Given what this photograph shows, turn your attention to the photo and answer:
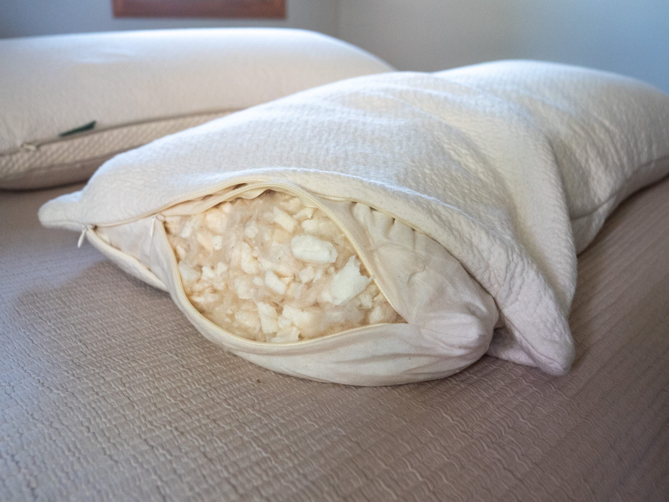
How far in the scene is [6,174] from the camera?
102 cm

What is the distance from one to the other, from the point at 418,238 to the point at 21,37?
1784 millimetres

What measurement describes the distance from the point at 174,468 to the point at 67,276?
0.46 m

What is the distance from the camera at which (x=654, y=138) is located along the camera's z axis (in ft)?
3.56

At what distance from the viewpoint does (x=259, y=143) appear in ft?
2.30

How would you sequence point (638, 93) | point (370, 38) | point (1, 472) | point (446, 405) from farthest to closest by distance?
point (370, 38), point (638, 93), point (446, 405), point (1, 472)

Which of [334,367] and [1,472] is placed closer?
[1,472]

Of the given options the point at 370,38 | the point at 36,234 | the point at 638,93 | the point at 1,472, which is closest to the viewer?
the point at 1,472

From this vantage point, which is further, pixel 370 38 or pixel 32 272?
pixel 370 38

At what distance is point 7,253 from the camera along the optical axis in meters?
0.86

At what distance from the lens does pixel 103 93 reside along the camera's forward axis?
1128 mm

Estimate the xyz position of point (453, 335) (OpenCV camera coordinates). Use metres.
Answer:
(0.13, 0.09, 0.55)

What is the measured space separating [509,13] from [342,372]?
203 centimetres

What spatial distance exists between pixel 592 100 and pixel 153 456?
985 millimetres

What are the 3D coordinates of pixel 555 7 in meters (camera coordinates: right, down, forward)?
(0.85, -0.94, 2.00)

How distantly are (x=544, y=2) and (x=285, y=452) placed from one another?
2.10 m

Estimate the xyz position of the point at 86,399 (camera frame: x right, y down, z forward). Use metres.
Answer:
(-0.26, 0.16, 0.55)

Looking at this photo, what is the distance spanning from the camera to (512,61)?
1229mm

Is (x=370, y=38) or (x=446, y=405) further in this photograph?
(x=370, y=38)

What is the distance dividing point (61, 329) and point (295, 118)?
0.43 metres

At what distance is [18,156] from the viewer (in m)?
1.02

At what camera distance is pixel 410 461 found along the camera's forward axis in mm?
489

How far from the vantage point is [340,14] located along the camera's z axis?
8.98ft
